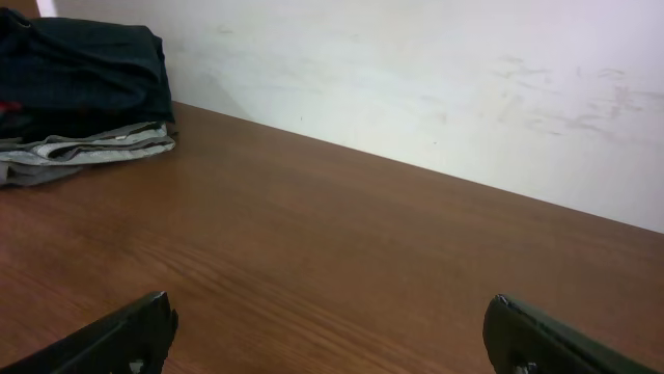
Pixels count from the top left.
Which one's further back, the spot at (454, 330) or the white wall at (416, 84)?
white wall at (416, 84)

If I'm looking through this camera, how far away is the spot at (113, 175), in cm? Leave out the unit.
48.0

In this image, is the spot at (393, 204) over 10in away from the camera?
Yes

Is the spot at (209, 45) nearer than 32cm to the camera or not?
No

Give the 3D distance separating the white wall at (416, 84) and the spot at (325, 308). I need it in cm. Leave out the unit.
41.1

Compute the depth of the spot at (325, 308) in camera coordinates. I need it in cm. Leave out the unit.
31.5

